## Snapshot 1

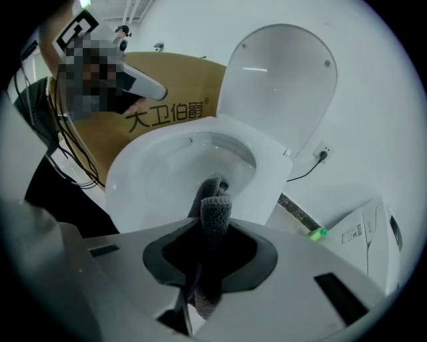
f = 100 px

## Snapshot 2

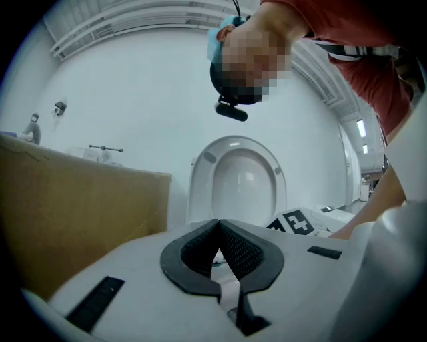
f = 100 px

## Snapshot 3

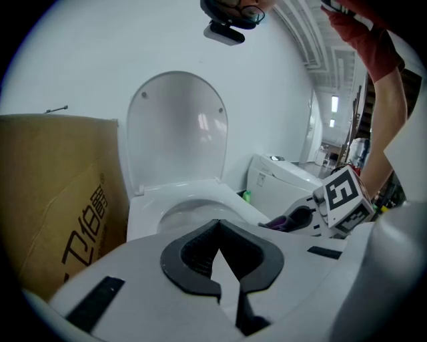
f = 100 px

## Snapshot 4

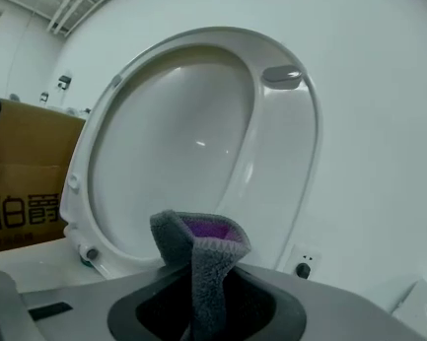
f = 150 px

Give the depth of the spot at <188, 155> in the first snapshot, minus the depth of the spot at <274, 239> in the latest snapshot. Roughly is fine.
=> 28 cm.
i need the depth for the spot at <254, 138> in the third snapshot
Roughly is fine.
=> 87 cm.
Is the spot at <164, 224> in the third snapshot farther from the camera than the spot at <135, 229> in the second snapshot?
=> Yes.
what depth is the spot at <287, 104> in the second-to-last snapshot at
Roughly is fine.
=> 91 cm.
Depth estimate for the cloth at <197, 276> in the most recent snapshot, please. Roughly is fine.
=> 8 cm.
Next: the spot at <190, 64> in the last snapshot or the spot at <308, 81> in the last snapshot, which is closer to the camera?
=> The spot at <308, 81> in the last snapshot.
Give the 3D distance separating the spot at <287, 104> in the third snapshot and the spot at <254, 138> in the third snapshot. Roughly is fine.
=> 70 cm.
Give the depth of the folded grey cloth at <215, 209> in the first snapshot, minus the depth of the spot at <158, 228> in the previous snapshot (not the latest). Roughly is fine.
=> -14 cm.
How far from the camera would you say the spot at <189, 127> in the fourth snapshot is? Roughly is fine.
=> 17 cm.
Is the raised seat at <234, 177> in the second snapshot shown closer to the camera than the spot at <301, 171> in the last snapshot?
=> No.
